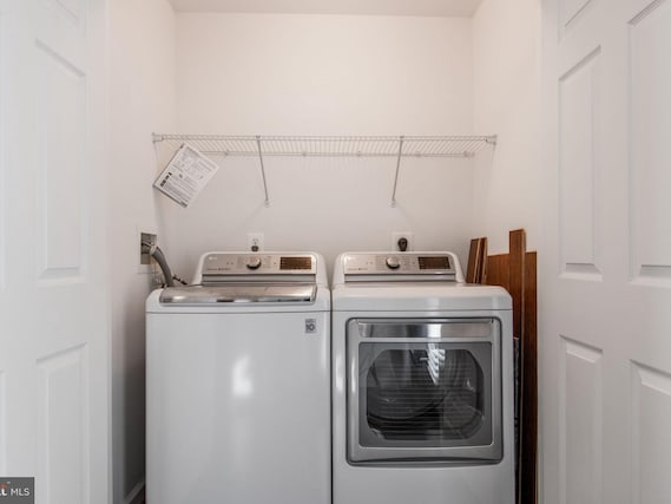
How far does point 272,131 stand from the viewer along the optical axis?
2.43 metres

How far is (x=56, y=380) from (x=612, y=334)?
55.3 inches

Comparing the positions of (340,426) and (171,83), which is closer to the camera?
(340,426)

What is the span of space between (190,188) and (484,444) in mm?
1662

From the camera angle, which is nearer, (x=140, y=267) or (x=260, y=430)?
(x=260, y=430)

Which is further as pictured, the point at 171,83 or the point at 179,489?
the point at 171,83

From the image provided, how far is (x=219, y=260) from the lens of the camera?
2.11 meters

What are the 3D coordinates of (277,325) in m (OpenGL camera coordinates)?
(-0.21, -0.27, -1.66)

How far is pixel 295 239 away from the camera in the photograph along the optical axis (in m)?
2.43

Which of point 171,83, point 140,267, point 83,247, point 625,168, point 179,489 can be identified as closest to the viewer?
point 625,168

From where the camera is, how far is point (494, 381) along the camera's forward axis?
1.67m

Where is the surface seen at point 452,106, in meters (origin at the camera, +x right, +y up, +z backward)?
(0.64, 0.79, -2.48)

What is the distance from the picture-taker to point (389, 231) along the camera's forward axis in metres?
2.45

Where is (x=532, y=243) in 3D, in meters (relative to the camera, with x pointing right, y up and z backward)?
(0.77, 0.03, -1.77)

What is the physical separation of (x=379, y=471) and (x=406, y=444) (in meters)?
0.14

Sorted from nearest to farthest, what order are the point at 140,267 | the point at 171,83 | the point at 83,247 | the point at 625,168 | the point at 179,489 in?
the point at 625,168 < the point at 83,247 < the point at 179,489 < the point at 140,267 < the point at 171,83

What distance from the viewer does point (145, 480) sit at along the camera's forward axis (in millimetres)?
1803

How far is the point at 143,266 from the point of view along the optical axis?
6.40 feet

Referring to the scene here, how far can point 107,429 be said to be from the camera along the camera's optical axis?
1420mm

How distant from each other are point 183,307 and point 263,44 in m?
1.55

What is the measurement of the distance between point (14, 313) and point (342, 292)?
1027 millimetres

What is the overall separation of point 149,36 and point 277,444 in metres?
1.84

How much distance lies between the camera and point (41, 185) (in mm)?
1090
